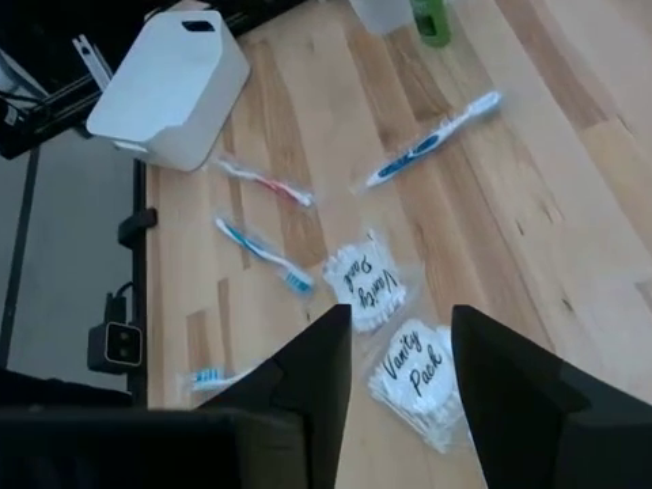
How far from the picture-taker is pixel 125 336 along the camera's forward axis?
483 millimetres

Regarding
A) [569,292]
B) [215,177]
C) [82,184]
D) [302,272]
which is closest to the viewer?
[569,292]

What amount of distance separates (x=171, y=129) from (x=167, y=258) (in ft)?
0.50

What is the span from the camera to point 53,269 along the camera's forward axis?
1902mm

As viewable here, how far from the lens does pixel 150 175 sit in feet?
2.03

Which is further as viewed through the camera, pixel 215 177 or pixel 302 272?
pixel 215 177

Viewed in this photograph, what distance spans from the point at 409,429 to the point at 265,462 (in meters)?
0.35

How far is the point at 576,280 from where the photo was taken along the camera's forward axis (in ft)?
1.13

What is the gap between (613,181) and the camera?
0.36 meters

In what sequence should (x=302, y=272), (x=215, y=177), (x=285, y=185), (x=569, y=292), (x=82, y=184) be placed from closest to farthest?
(x=569, y=292), (x=302, y=272), (x=285, y=185), (x=215, y=177), (x=82, y=184)

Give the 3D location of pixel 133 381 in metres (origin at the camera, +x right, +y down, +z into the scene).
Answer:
(-0.204, 0.146, 0.484)

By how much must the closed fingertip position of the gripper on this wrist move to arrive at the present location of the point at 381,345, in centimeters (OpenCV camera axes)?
(3.0, 7.1, 27.9)

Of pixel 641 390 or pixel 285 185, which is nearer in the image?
pixel 641 390

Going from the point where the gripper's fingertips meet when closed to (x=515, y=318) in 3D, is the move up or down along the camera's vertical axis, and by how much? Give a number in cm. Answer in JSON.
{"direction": "down", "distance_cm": 4.3}

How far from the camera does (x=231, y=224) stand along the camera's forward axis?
1.721 ft

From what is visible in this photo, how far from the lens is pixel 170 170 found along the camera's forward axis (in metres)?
0.61

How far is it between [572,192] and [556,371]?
1.192 feet

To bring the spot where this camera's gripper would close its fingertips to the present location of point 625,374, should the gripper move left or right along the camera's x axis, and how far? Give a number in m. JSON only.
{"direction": "right", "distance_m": 0.203}

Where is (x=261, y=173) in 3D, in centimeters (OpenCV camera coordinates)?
(-7.6, -8.6, 53.7)

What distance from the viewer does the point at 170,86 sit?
0.64 meters

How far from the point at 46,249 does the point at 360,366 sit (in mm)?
2009

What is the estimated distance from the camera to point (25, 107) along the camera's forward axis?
0.76 m

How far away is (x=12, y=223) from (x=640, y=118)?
98.86 inches

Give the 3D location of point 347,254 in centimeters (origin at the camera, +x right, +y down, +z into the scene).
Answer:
(2.0, 0.9, 40.3)

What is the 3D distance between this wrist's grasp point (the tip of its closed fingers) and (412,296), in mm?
292

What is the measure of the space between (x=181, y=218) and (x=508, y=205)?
38.7cm

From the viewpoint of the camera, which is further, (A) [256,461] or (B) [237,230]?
(B) [237,230]
